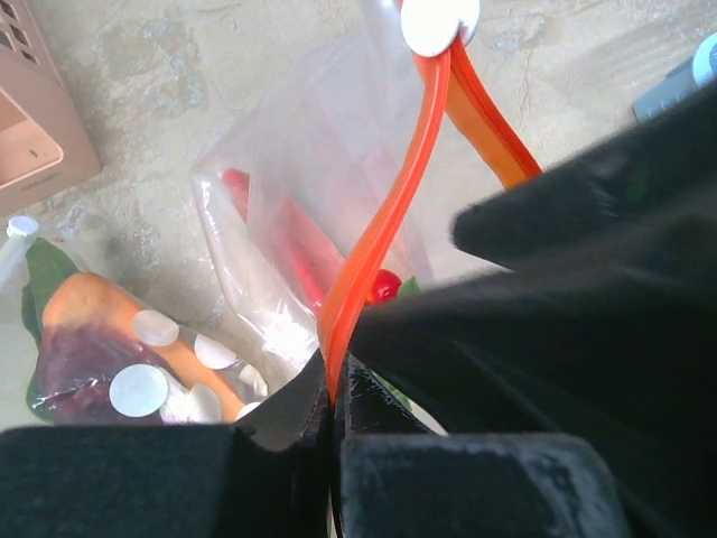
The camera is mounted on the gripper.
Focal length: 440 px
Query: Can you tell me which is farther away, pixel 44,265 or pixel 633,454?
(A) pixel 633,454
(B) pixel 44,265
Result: B
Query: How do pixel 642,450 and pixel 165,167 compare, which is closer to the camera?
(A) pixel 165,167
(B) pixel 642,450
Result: B
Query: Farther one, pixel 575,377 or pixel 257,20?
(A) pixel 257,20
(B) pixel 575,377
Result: A
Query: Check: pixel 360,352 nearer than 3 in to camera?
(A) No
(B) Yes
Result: A
